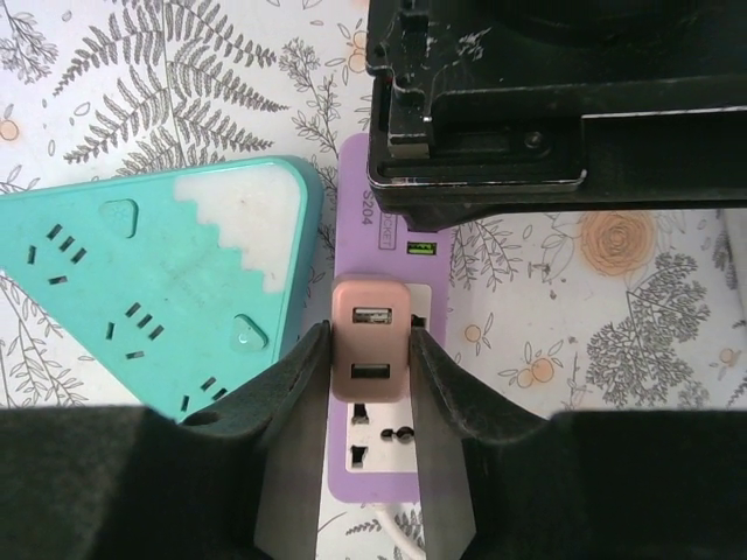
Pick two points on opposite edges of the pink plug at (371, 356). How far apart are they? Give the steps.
Actual span ~ 4.1 cm
Opposite edges: (371, 277), (371, 401)
Span in the image = 401 - 277 = 124 px
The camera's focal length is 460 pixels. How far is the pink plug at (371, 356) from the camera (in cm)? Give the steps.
Depth = focal length * actual span / span in the image = 460 * 4.1 / 124 = 15.2 cm
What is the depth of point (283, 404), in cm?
8.3
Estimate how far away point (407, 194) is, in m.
0.113
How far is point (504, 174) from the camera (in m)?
0.105
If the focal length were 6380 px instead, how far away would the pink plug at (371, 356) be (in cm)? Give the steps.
Depth = focal length * actual span / span in the image = 6380 * 4.1 / 124 = 211.0 cm
